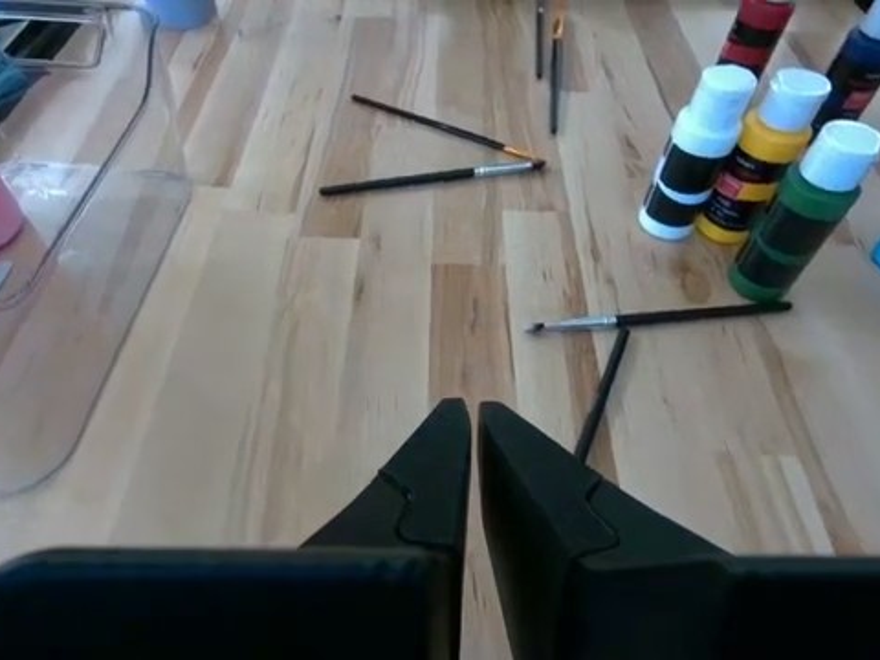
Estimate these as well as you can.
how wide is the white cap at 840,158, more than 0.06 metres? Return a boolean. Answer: false
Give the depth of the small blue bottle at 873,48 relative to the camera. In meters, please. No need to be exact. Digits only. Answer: 0.37
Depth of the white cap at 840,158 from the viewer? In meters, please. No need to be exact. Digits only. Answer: 0.27
